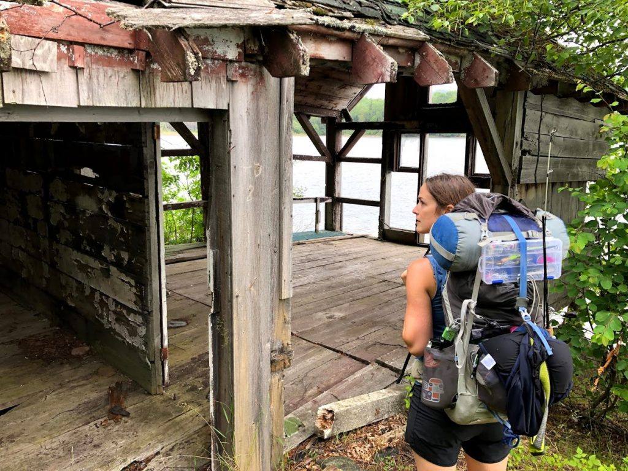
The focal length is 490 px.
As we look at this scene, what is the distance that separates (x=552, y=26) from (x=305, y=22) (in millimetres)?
3156

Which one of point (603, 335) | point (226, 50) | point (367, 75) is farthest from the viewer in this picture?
point (603, 335)

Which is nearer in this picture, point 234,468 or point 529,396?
point 529,396

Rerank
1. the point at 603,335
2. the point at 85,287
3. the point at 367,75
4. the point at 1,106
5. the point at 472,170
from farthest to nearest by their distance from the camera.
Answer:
the point at 472,170 > the point at 85,287 > the point at 603,335 > the point at 367,75 > the point at 1,106

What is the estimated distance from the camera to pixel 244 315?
2.70m

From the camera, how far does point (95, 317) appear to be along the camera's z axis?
4352 mm

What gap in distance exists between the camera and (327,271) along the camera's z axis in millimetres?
7656

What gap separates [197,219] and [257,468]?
8.40 metres

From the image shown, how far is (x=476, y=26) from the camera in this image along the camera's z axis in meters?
4.45

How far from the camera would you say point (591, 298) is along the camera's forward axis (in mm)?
3635

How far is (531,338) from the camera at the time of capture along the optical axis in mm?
1864

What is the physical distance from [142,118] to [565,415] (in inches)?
164

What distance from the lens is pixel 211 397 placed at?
288 centimetres

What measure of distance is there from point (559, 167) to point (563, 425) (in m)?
3.54

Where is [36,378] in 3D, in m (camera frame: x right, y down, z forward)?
(-2.33, 1.20, 4.13)

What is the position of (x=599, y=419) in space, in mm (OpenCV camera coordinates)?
(2374, 1532, 4094)

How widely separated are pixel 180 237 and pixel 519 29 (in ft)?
27.1

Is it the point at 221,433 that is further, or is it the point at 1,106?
the point at 221,433

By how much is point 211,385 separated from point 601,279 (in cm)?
278

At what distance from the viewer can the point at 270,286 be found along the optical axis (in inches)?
111

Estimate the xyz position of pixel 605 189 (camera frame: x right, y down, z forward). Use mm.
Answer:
(2145, -341, 3629)

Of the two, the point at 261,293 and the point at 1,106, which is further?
the point at 261,293

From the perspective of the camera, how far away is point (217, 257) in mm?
2684
